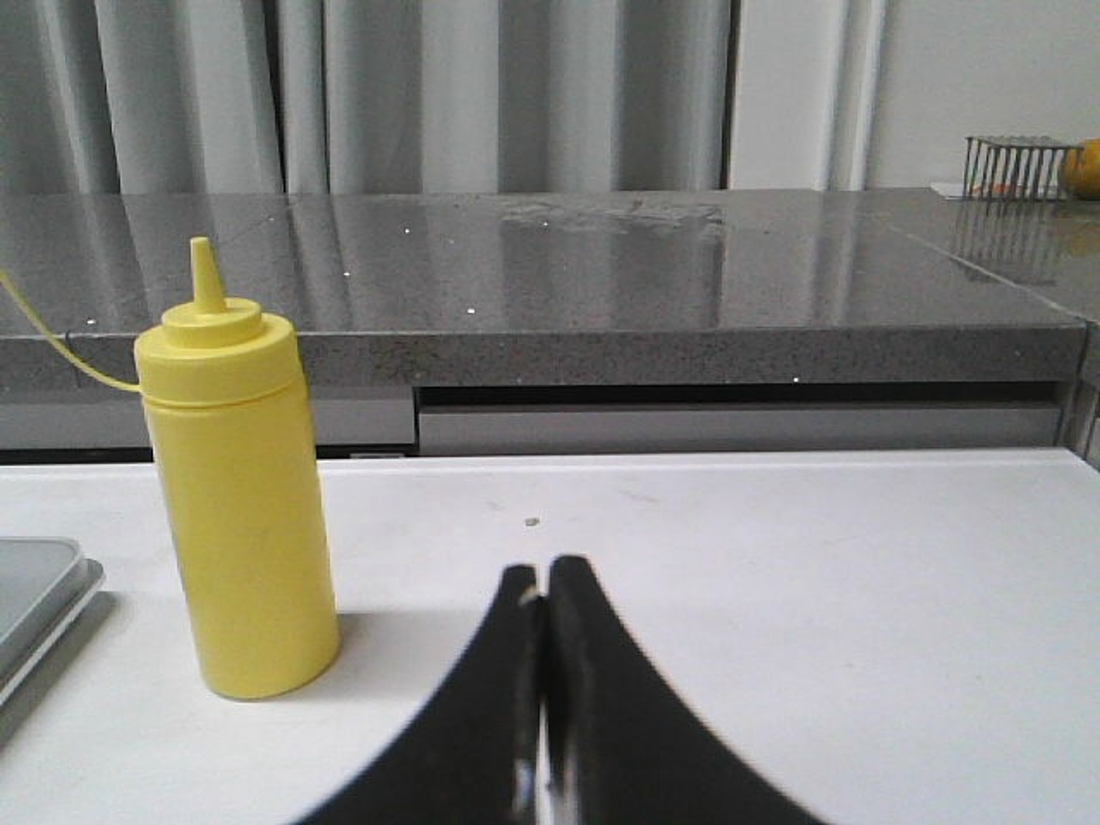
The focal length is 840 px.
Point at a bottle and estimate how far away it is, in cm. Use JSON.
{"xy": [219, 365], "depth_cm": 32.2}
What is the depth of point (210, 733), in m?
0.36
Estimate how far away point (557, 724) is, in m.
0.09
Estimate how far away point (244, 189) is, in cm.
112.9
